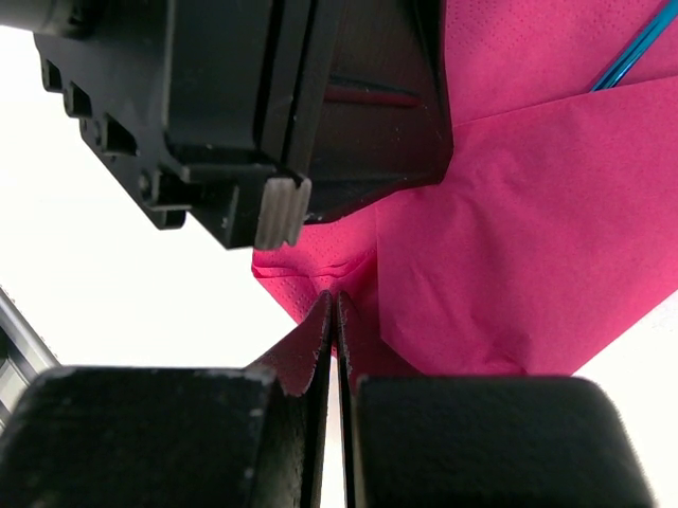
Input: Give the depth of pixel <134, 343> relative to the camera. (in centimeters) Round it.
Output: Roughly 18cm.
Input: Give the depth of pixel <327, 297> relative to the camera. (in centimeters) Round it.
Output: Roughly 14cm.
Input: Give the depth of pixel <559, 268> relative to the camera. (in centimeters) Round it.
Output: Roughly 12cm.
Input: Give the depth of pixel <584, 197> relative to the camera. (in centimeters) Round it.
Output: Roughly 12cm.
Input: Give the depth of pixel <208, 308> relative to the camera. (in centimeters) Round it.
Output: Roughly 17cm.
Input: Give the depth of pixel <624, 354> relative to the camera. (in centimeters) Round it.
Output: Roughly 13cm.
